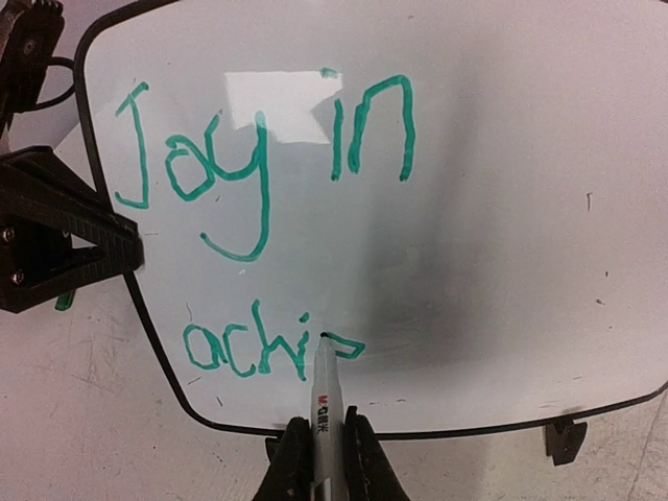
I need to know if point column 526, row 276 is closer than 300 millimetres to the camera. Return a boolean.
True
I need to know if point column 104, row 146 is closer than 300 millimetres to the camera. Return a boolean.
True
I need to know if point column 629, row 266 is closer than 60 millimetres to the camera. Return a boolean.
False
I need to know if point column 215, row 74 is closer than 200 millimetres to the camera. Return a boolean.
True
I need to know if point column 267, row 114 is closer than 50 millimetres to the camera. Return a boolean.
False
